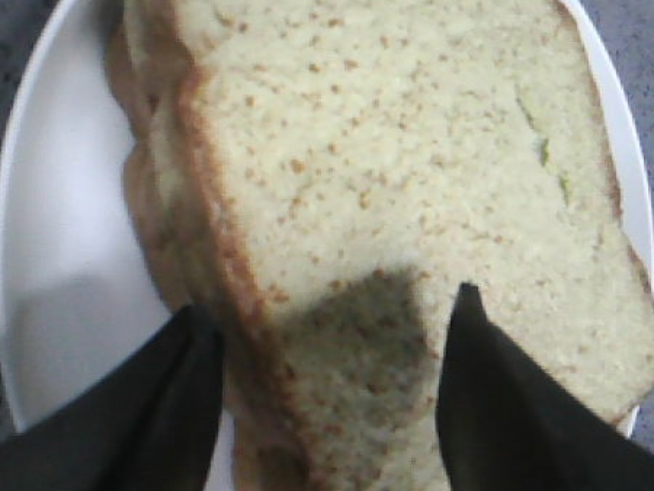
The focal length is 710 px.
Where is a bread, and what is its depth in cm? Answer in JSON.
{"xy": [393, 119], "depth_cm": 13.7}
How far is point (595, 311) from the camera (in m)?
0.168
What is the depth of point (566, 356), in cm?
16.1
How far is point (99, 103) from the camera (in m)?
0.141
